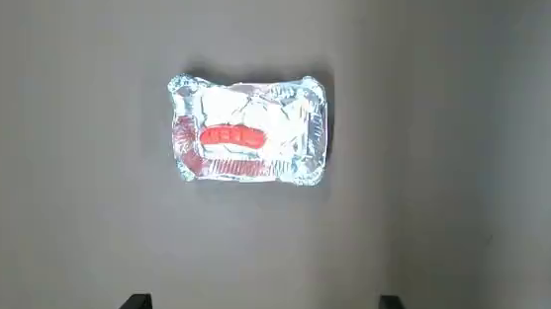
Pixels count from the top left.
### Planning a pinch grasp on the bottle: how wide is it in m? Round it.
There isn't a bottle in this view.

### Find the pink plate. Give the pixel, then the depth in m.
I can't see the pink plate here.

### How long is the crinkled silver foil pan in actual size in m? Round it.
Approximately 0.23 m

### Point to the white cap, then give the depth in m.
There isn't a white cap in this view.

